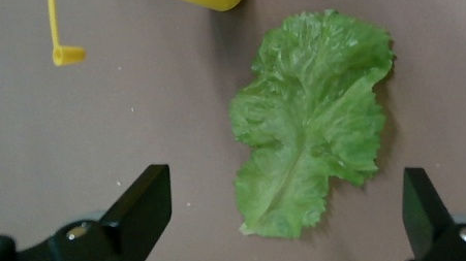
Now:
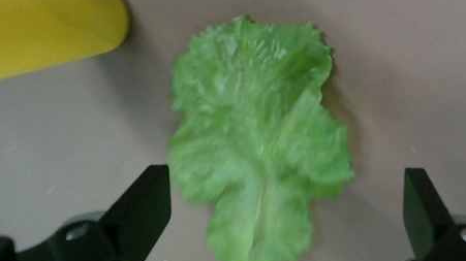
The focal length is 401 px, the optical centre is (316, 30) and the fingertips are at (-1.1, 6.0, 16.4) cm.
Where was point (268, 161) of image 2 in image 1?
[309, 134]
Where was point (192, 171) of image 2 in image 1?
[246, 117]
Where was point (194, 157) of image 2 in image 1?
[254, 106]
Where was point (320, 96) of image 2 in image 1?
[372, 85]
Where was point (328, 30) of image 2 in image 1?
[396, 39]
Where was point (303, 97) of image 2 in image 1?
[357, 82]
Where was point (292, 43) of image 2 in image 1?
[364, 38]
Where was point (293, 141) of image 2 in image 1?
[337, 117]
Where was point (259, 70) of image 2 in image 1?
[331, 50]
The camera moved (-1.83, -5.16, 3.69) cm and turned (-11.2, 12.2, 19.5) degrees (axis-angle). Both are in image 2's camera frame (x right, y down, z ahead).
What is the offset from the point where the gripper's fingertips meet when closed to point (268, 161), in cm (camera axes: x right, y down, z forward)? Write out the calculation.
Match in image 1: (309, 134)
Lens distortion: small
With the camera's turn undone = (309, 134) rotated by (11.2, -12.2, -19.5) degrees = (247, 67)
Shift in y = 67 − 161 = -94 px
Pixels from centre = 67 − 30 = 37 px
Depth = (focal length × move down − pixels from centre × move ahead) / shift = (401 × (-5.16) − 37 × 3.69) / (-94) = (-2069.16 − 136.53) / (-94) = -2205.69 / (-94) = 23.5 cm
Right of the camera = (x − centre x) × depth / focal length = (268 − 316) × 23.5 / 401 = -2.8 cm
Down from the camera = (y − centre y) × depth / focal length = (161 − 30) × 23.5 / 401 = 7.7 cm
Offset = (right, down, depth) − fingertips = (-2.8, 7.7, 23.5) − (-1.1, 6.0, 16.4) = (-1.7, 1.7, 7.1) cm
Would closing now pinch that exact spot? no
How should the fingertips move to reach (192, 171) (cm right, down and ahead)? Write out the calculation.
Match in image 1: (246, 117)
Lens distortion: small
With the camera's turn undone = (246, 117) rotated by (11.2, -12.2, -19.5) degrees = (180, 74)
Shift in y = 74 − 171 = -97 px
Pixels from centre = 74 − 30 = 44 px
Depth = (focal length × move down − pixels from centre × move ahead) / shift = (401 × (-5.16) − 44 × 3.69) / (-97) = (-2069.16 − 162.36) / (-97) = -2231.52 / (-97) = 23.0 cm
Right of the camera = (x − centre x) × depth / focal length = (192 − 316) × 23.0 / 401 = -7.1 cm
Down from the camera = (y − centre y) × depth / focal length = (171 − 30) × 23.0 / 401 = 8.1 cm
Offset = (right, down, depth) − fingertips = (-7.1, 8.1, 23.0) − (-1.1, 6.0, 16.4) = (-6.0, 2.1, 6.6) cm
Would closing now pinch that exact spot? no
